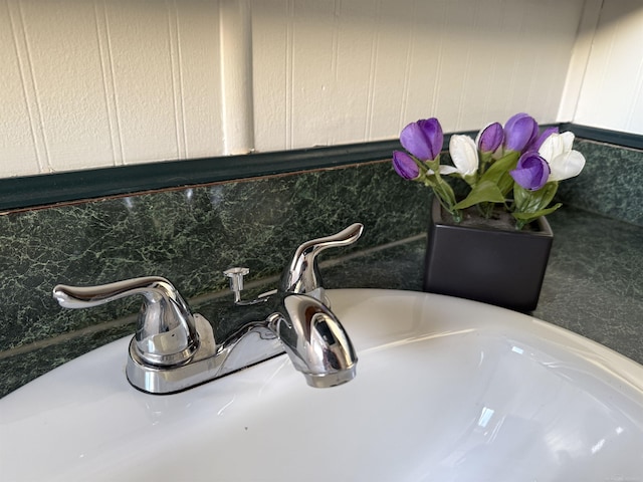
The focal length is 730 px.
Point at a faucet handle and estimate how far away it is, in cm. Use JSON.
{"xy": [154, 316], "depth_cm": 51.2}
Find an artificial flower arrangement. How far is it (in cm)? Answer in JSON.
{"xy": [491, 167], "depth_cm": 66.0}
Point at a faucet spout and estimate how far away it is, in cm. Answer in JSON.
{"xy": [314, 341], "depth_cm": 47.2}
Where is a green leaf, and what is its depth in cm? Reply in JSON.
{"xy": [482, 195], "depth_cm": 64.3}
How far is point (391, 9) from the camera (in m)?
0.705
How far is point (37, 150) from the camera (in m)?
0.559
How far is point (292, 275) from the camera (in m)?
0.569
